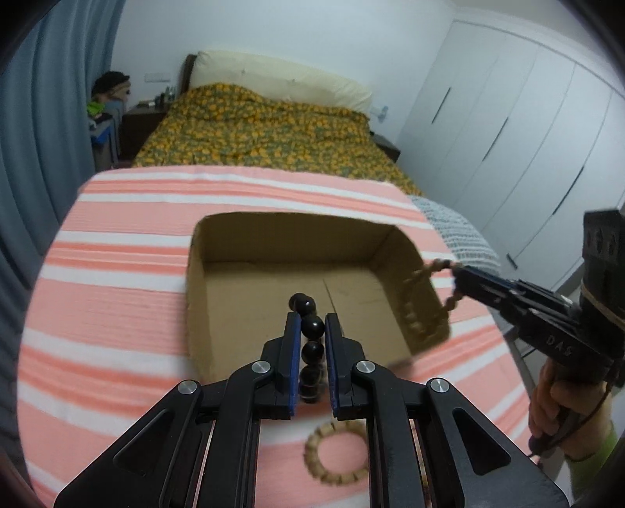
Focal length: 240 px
Query: Please give distance of the yellow patterned quilt at [265, 129] from the open cardboard box at [273, 242]. Reply in plain English.
Result: I get 1.48 m.
Query: Could you figure out which of the open cardboard box at [273, 242] and the yellow patterned quilt at [265, 129] is farther away? Reply in plain English.
Result: Farther: the yellow patterned quilt
Query: Quick one: the spot at [380, 151] nearer the lens than the spot at [246, 100]?
Result: no
Query: the depth at the spot at [400, 323]? Reply in plain English.
Result: Approximately 0.34 m.
Query: Find how much deeper the spot at [363, 62] is than the spot at [199, 94] in this image. Reply in plain English.
Result: Approximately 0.38 m.
